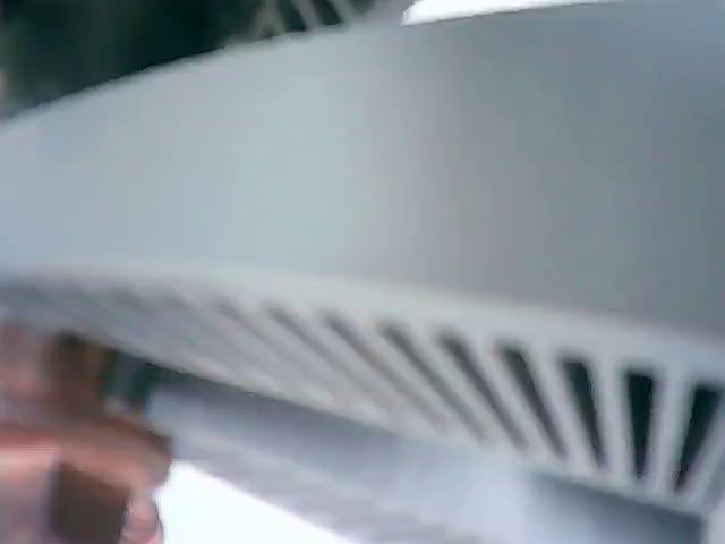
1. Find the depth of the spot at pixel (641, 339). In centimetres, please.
Close to 8 cm.
